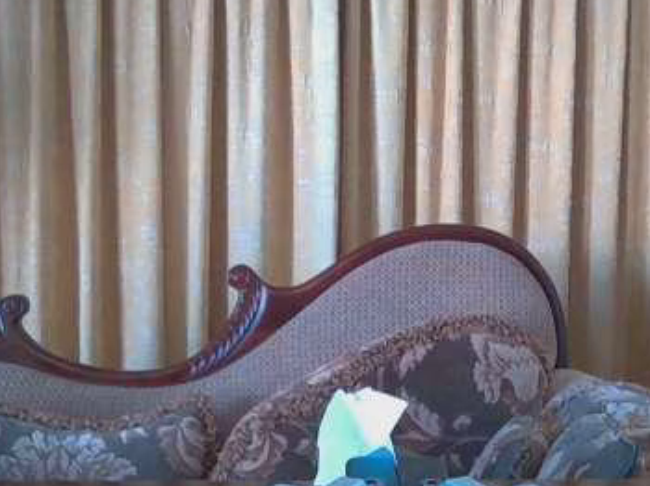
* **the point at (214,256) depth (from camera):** 8 feet
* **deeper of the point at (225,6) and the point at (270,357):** The point at (225,6)
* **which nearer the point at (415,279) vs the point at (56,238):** The point at (415,279)
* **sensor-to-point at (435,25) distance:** 8 feet
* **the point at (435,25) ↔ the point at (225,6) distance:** 2 feet
